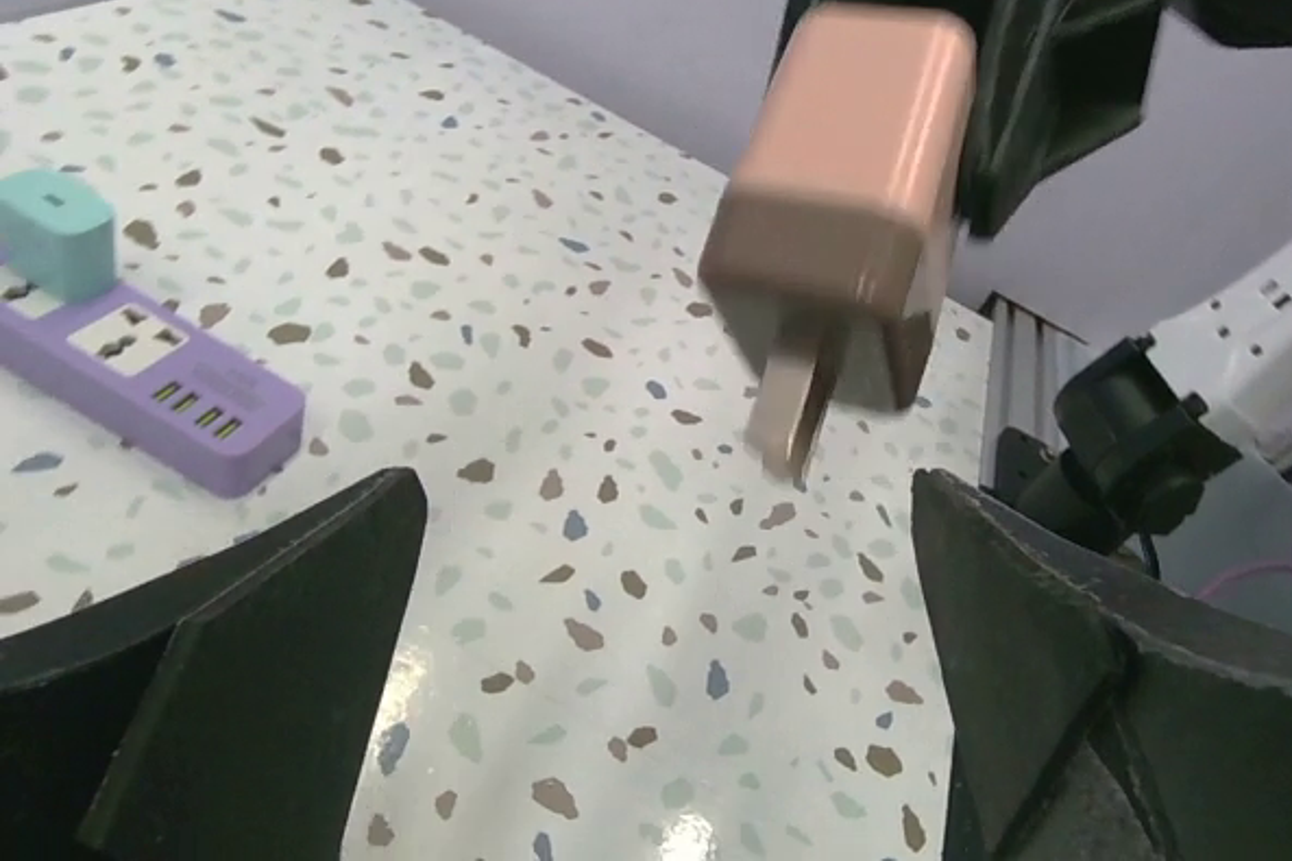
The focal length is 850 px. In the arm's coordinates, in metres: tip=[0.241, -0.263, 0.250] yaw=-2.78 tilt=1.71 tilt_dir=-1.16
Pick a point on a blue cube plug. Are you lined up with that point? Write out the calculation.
Blue cube plug: at (55, 219)
Where the gripper would land if lowered straight down: (664, 485)
Error right in the picture ≈ -0.224 m
Error up in the picture ≈ 0.208 m
Picture right, in the arm's axes = (cos(yaw), sin(yaw)) = (cos(-2.78), sin(-2.78)) = (-0.935, -0.354)
Picture up, in the arm's axes = (-sin(yaw), cos(yaw)) = (0.354, -0.935)
Move = error right * picture right + error up * picture up = -0.224 * (-0.935, -0.354) + 0.208 * (0.354, -0.935) = (0.283, -0.115) m
Goal = tip + move = (0.241, -0.263) + (0.283, -0.115) = (0.524, -0.378) m
Distance to move = sqrt(0.283^2 + (-0.115)^2) = 0.305 m
Lined up (within 0.02 m)? 0.305 >= 0.02, so no
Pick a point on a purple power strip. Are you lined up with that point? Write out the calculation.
Purple power strip: at (118, 358)
Where the gripper would land if lowered straight down: (664, 485)
Error right in the picture ≈ -0.190 m
Error up in the picture ≈ 0.180 m
Picture right, in the arm's axes = (cos(yaw), sin(yaw)) = (cos(-2.78), sin(-2.78)) = (-0.935, -0.354)
Picture up, in the arm's axes = (-sin(yaw), cos(yaw)) = (0.354, -0.935)
Move = error right * picture right + error up * picture up = -0.190 * (-0.935, -0.354) + 0.180 * (0.354, -0.935) = (0.241, -0.101) m
Goal = tip + move = (0.241, -0.263) + (0.241, -0.101) = (0.482, -0.364) m
Distance to move = sqrt(0.241^2 + (-0.101)^2) = 0.261 m
Lined up (within 0.02 m)? 0.261 >= 0.02, so no
